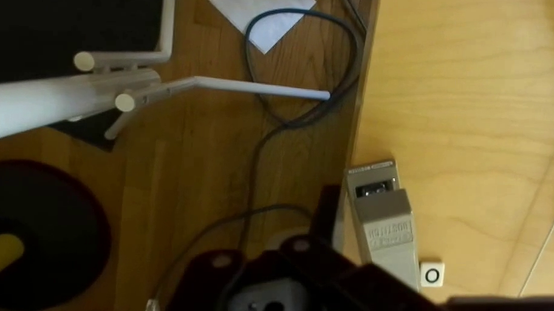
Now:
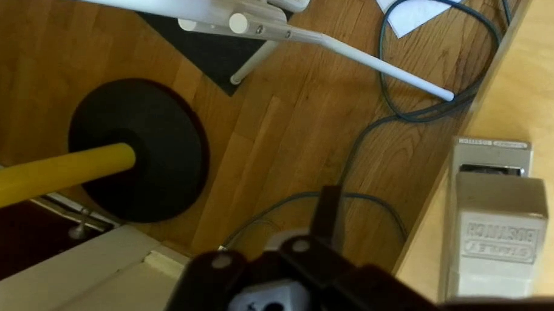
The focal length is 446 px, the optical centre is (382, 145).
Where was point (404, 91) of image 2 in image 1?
[284, 102]
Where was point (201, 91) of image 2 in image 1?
[76, 155]
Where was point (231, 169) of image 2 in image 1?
[134, 222]
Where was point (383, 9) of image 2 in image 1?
[242, 30]
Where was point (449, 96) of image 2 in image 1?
[326, 96]
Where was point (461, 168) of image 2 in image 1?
[356, 192]
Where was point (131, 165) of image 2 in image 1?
[20, 253]
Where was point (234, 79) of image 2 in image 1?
[109, 135]
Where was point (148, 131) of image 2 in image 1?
[28, 213]
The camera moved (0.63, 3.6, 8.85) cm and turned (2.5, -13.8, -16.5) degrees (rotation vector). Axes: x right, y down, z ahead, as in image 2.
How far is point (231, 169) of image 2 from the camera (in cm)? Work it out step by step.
In image 1: (134, 222)
Lens distortion: small
Without the rotation = (134, 222) rotated by (-2.5, 13.8, 16.5) degrees = (245, 181)
Parallax in x = 245 − 231 = 14 px
Pixels from centre = 245 − 382 = -137 px
Depth = (focal length × move right − pixels from centre × move ahead) ÷ parallax = (446 × 0.63 − (-137) × 8.85) ÷ 14 = (280.98 − (-1212.45)) ÷ 14 = 1493.43 ÷ 14 = 106.7 cm
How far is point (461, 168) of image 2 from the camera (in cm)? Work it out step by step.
In image 1: (356, 192)
Lens distortion: small
Without the rotation = (356, 192) rotated by (-2.5, 13.8, 16.5) degrees = (448, 218)
Parallax in y = 218 − 168 = 50 px
Pixels from centre = 218 − 145 = 73 px
Depth = (focal length × move down − pixels from centre × move ahead) ÷ parallax = (446 × 3.6 − 73 × 8.85) ÷ 50 = (1605.6 − 646.05) ÷ 50 = 959.55 ÷ 50 = 19.2 cm
